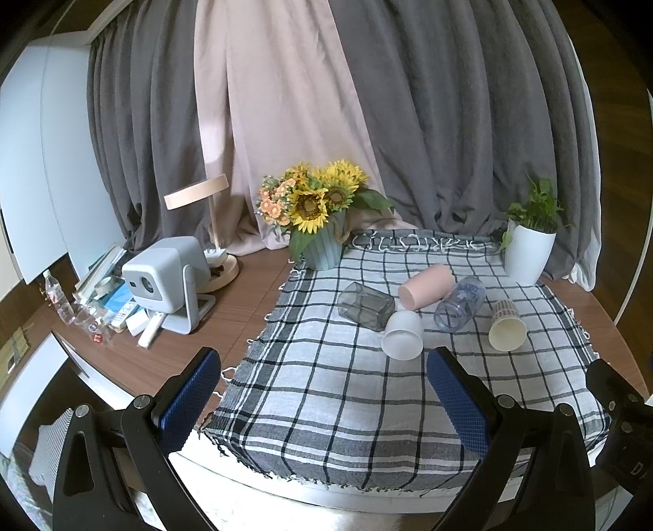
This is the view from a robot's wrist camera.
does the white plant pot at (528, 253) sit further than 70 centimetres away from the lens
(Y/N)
N
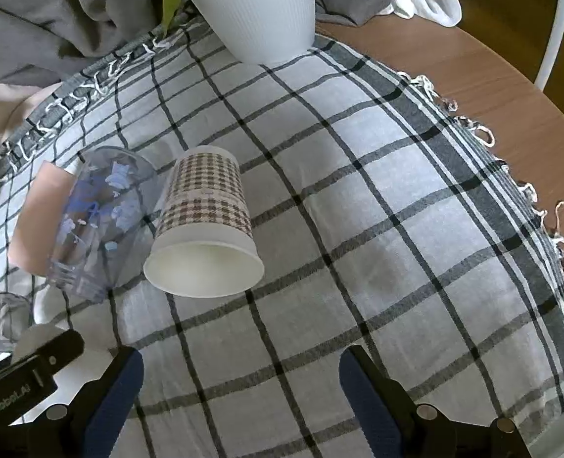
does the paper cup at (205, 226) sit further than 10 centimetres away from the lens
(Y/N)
Y
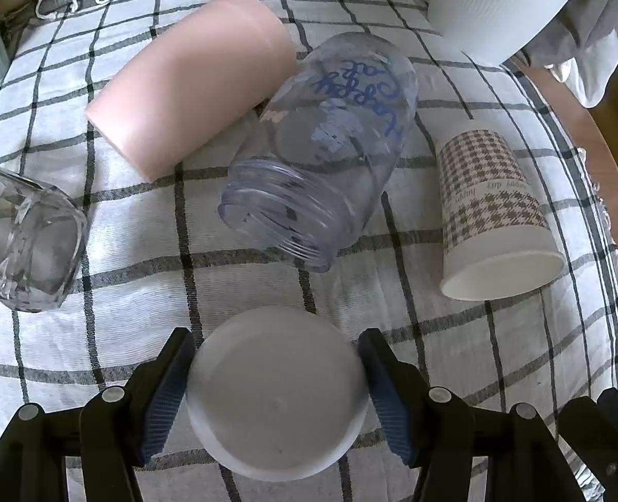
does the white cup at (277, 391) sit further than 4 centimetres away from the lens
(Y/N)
Y
